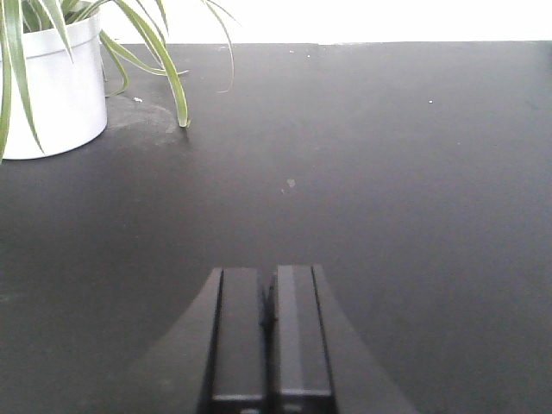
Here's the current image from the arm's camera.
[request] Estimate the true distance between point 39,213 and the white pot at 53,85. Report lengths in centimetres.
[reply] 13.1
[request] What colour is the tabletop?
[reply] Dark grey or black
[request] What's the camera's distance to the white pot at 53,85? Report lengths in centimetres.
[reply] 41.9
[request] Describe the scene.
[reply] A dark, mostly empty surface stretches toward a bright background. A potted plant with long, thin, striped leaves stands at the upper left. Two dark gripper fingers reach in from the bottom of the view.
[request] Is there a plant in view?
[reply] Yes, at the upper left.
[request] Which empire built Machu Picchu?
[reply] The Inca Empire
